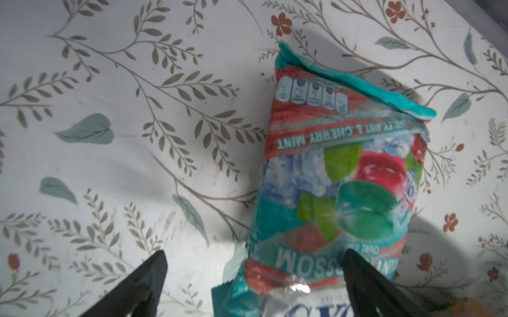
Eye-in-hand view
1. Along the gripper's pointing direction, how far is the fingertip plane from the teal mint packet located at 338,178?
Roughly 0.5 in.
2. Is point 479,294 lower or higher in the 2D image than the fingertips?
Lower.
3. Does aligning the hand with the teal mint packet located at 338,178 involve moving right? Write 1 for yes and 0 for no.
1
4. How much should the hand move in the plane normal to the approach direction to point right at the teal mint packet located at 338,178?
1.7 in right, 1.6 in up.
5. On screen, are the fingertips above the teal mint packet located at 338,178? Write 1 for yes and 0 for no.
0.
